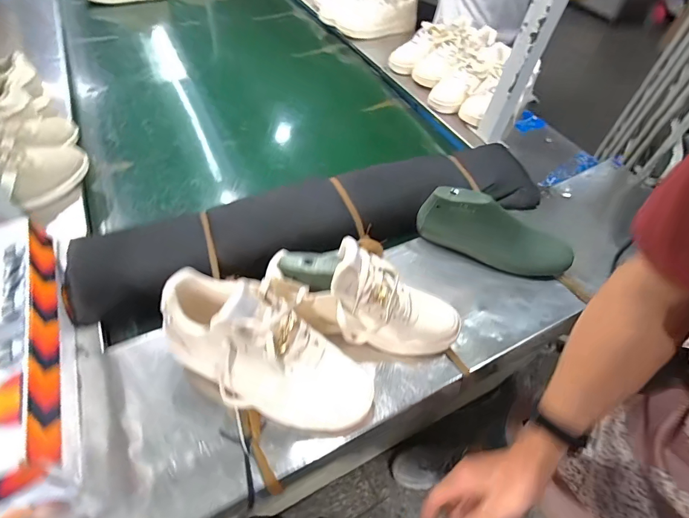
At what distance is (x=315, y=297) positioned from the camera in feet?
1.512

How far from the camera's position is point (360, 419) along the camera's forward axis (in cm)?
44.9

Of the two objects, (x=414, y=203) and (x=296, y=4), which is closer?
(x=414, y=203)

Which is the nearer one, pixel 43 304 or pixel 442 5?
pixel 43 304

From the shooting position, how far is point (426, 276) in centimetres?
64.0

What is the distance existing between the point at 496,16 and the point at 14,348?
1.522 m

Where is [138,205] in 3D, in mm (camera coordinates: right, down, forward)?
(-386, -100, 702)

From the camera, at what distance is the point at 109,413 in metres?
0.472

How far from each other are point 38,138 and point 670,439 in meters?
0.994

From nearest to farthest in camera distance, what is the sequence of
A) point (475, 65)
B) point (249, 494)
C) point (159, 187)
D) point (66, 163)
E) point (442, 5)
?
point (249, 494) < point (66, 163) < point (159, 187) < point (475, 65) < point (442, 5)

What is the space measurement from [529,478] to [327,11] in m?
1.288

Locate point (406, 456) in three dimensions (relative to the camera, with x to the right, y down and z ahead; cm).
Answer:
(17.5, 55.9, 106.3)

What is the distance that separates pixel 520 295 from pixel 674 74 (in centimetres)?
84.1

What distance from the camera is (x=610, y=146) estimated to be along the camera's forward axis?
120.2 centimetres

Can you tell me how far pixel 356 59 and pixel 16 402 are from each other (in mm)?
1096

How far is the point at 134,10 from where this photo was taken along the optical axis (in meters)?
1.277

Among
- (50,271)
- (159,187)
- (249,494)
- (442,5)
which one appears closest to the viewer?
(249,494)

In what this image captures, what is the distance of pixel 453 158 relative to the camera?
73.4cm

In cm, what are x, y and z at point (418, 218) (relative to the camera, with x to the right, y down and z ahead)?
(13.1, -7.2, 66.6)

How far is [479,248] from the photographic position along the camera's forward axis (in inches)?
24.87

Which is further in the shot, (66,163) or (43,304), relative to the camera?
(66,163)

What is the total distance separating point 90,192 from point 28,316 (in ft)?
1.339

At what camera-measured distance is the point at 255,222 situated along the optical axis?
0.603 m
